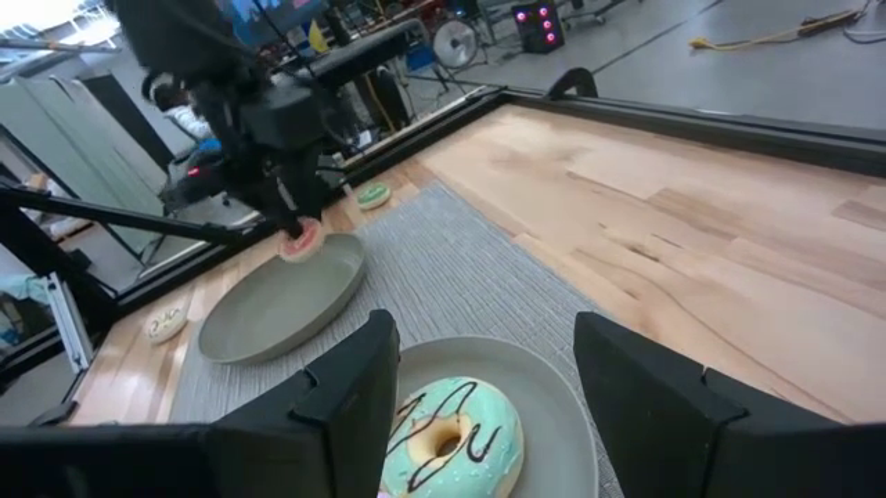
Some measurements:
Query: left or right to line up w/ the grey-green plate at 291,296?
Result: left
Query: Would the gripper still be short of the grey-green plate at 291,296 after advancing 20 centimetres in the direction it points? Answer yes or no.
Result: yes
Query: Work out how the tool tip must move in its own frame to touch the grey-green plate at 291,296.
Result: 17.9 centimetres to the left, 16.3 centimetres down, 34.7 centimetres forward
